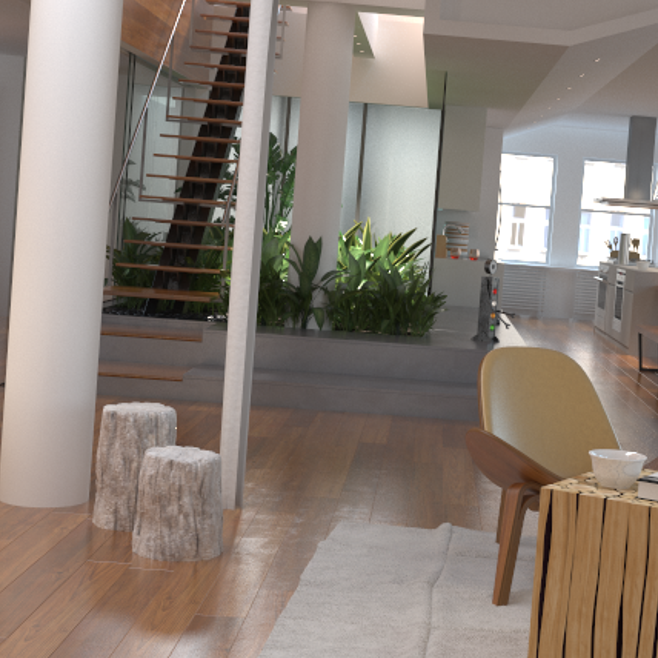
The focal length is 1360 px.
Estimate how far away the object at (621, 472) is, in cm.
354.5
